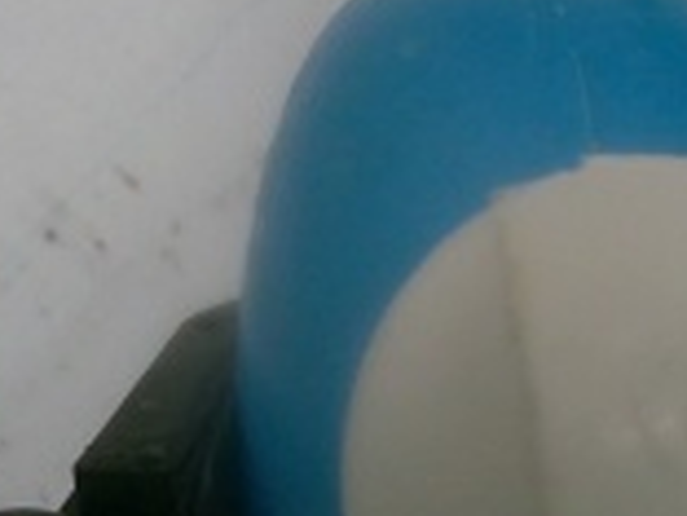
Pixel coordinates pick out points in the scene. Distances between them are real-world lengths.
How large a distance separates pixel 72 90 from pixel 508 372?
0.985 ft

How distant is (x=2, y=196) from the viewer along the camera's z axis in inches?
13.13

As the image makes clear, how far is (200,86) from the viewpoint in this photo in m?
0.331

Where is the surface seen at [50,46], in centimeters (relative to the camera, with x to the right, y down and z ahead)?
(-9.7, -7.1, 33.8)

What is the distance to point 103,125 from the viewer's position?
33.3 cm

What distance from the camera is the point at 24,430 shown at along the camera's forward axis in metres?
0.323

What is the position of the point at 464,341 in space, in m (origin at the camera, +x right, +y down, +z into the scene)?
(0.008, 0.006, 0.062)

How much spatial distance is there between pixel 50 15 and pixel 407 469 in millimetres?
310

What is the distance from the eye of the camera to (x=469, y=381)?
0.061m

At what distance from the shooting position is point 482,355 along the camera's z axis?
61 mm

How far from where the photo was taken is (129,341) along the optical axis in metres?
0.322

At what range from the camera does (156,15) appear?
13.22 inches

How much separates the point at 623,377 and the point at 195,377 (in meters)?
0.044

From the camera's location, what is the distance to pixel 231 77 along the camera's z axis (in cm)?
33.0

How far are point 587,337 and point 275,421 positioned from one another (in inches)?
1.20

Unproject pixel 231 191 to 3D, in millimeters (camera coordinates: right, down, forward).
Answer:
(-36, -22, 325)

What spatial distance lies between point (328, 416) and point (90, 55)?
0.942 ft
